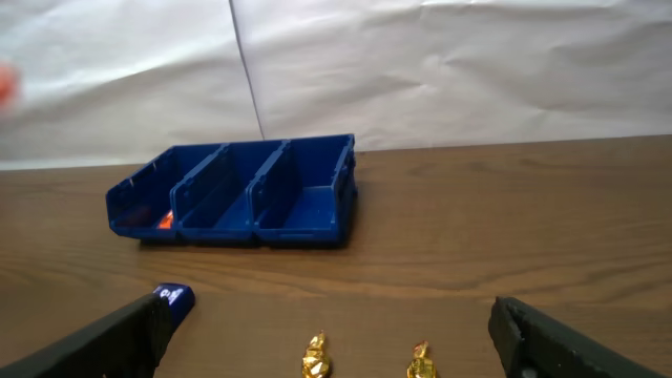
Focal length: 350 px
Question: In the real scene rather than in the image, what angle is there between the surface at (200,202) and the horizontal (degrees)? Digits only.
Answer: 86

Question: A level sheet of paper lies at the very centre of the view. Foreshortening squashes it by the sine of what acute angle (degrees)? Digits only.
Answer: 29

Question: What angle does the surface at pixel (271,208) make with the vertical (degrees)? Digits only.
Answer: 7

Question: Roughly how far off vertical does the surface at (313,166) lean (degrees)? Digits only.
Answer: 5

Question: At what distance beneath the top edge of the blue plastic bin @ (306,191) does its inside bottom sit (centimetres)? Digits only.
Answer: 8

